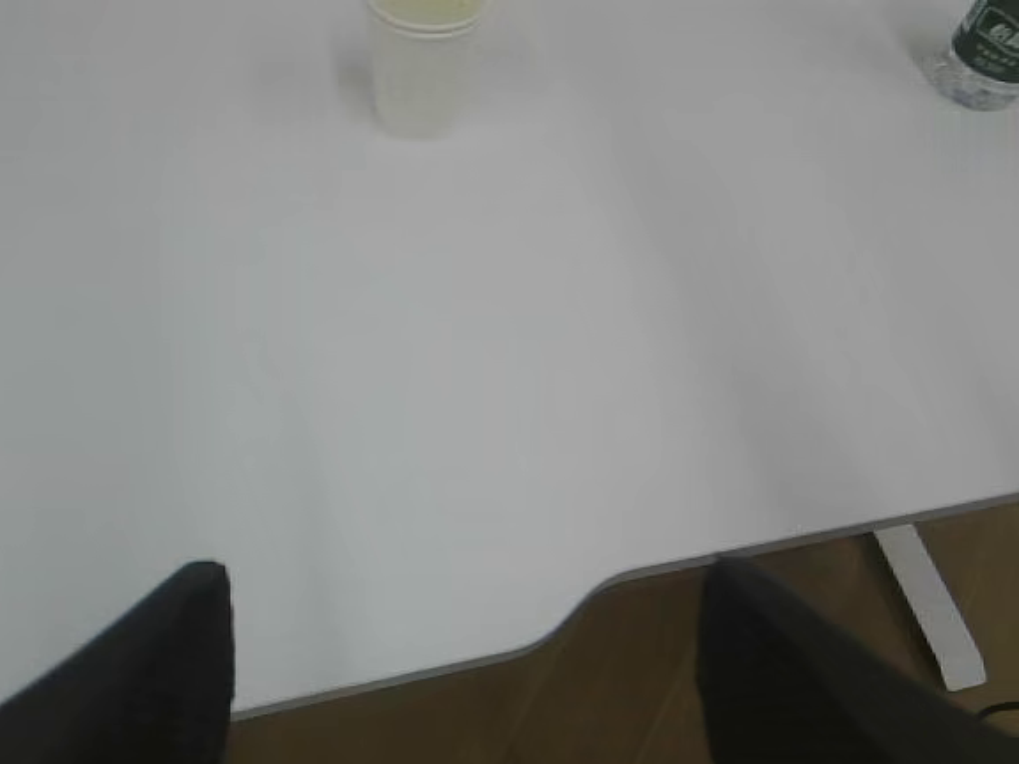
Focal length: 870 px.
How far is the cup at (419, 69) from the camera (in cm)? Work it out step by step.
Actual size ≈ 5.6 cm
Edge pixels: (373, 69), (468, 69)
Apparent size = 468 - 373 = 95 px
Distance from the camera = focal length · actual size / apparent size = 870 · 5.6 / 95 = 51.3 cm
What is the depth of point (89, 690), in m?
0.084
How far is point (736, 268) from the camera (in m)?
0.503
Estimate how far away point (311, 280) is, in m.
0.474
